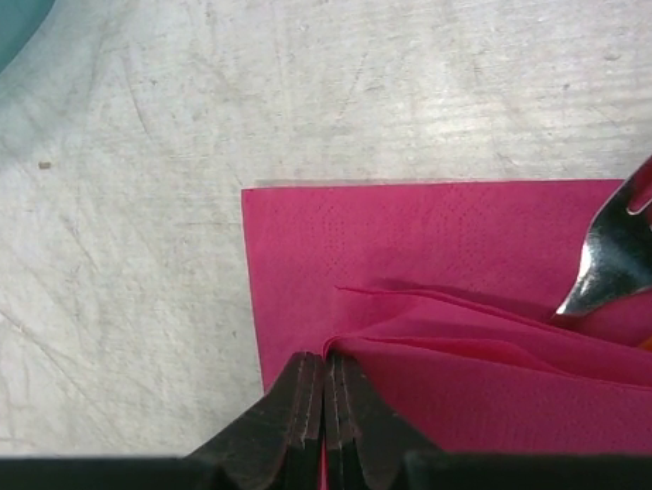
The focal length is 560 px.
**Question:** fingertips to the napkin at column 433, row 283, forward component along the tool axis only? Reply in plain English.
**Answer:** The forward distance from the fingertips along the approach axis to the napkin is 3.0 centimetres.

**Question:** What lateral offset do the fingertips have to make up to be aligned with the fork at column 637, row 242? Reply in plain English.
**Answer:** Measured sideways from the fingers, the position of the fork is 8.1 centimetres right.

**Question:** Going 3 centimetres along the direction the fingers point: short of the fork still?
**Answer:** no

